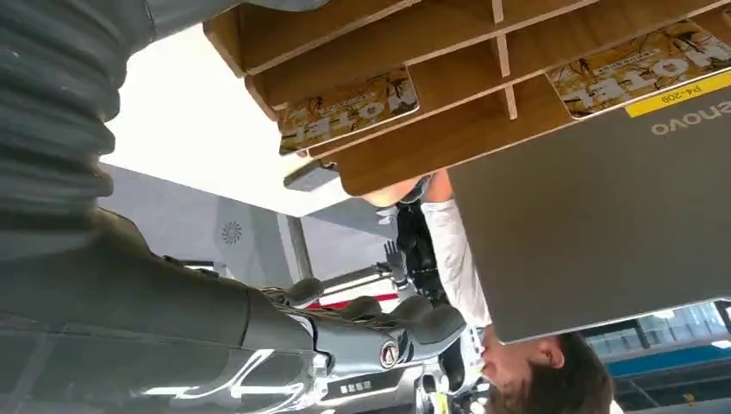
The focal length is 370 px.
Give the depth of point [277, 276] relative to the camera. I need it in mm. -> It's 1510 millimeters away.
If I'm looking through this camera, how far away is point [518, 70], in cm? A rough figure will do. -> It's roughly 16 centimeters from the lens.
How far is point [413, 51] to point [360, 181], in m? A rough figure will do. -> About 0.08 meters apart.
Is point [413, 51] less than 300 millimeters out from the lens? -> Yes
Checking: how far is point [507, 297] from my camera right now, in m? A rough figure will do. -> Roughly 0.26 meters.
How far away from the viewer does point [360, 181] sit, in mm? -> Around 208 millimeters.
